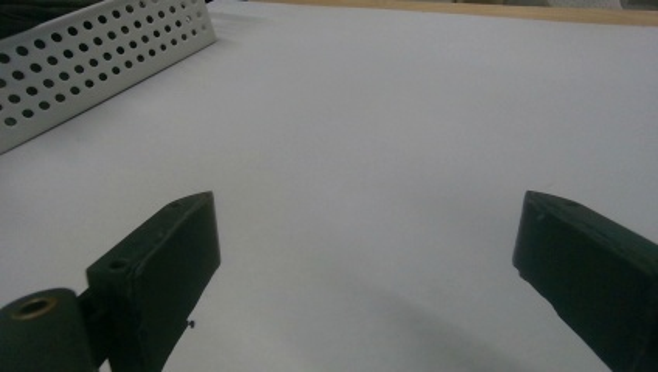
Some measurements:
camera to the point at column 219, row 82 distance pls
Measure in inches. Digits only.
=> 13.8
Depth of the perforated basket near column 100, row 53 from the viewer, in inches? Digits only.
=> 13.4
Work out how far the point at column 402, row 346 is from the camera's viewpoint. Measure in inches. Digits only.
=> 5.3
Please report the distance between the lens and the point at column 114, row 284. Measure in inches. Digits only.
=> 2.3
